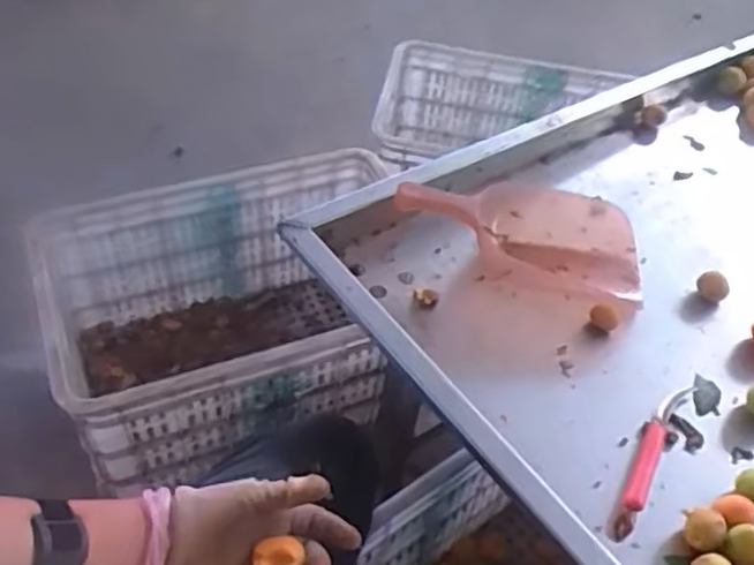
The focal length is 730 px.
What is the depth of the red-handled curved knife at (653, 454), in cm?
69.1
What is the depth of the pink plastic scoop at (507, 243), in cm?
87.6
